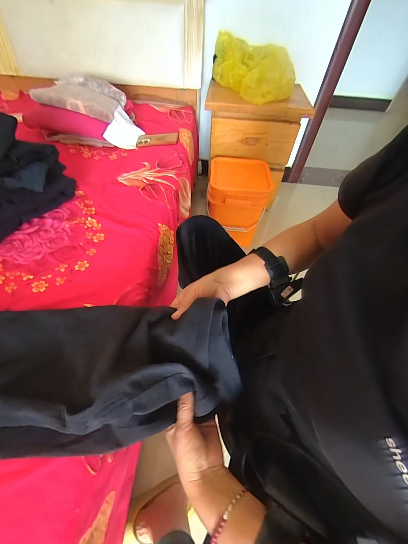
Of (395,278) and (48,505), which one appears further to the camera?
(48,505)

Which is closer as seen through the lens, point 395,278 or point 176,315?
point 395,278

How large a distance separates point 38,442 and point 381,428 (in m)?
0.403

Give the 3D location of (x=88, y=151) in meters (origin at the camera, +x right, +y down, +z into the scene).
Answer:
(-0.435, -0.453, 0.846)

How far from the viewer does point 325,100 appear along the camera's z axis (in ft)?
3.450

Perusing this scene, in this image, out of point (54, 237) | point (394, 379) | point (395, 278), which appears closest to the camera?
point (394, 379)

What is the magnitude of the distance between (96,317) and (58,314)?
0.089 m

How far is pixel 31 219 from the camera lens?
24.07 inches

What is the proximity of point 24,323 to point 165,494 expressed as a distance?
19.86 inches

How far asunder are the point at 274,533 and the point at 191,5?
4.323 ft

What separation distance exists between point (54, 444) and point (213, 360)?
24.6 centimetres

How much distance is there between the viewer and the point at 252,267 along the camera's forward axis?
403 mm

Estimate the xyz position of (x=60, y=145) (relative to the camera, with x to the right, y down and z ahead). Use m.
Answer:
(-0.546, -0.481, 0.853)

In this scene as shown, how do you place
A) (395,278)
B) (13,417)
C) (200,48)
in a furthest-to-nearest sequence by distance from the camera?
(200,48) > (13,417) > (395,278)

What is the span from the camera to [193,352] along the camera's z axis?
0.308m

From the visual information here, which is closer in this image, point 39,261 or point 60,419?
point 60,419

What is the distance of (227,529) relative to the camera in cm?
23.9

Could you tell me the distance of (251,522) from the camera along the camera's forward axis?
24.0 centimetres

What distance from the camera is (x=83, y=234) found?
1.936 feet

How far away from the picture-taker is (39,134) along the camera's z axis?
0.850m

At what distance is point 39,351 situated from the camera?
1.211ft

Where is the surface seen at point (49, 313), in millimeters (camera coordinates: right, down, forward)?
(-287, 78, 417)

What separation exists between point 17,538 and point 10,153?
691mm
